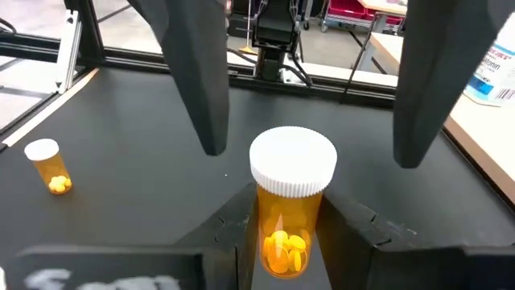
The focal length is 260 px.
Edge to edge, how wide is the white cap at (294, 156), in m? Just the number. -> 0.026
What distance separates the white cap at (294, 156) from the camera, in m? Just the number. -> 0.081
